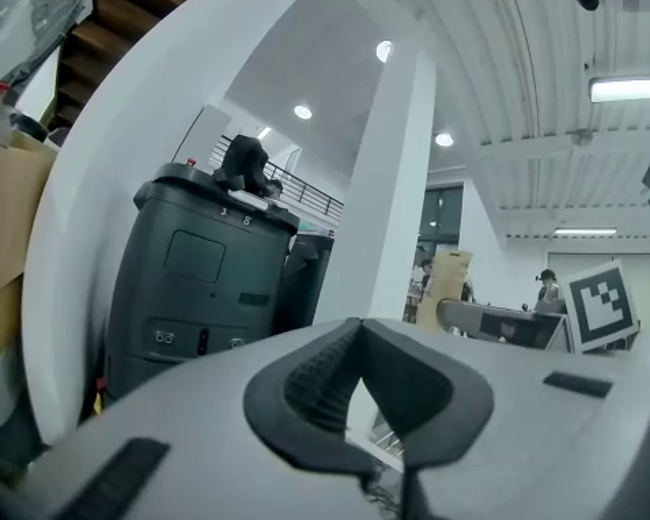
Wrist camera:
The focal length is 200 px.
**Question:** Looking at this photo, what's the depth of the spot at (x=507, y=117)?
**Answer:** 3.9 ft

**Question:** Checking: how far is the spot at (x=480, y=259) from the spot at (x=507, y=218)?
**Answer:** 6.4 ft

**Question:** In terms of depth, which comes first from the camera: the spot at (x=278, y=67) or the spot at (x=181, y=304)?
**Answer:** the spot at (x=181, y=304)

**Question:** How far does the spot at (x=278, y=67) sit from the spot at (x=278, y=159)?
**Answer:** 9.5 ft

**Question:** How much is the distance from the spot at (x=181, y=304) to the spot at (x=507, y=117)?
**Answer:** 8.9 ft

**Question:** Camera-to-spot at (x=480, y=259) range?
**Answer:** 15.2 ft

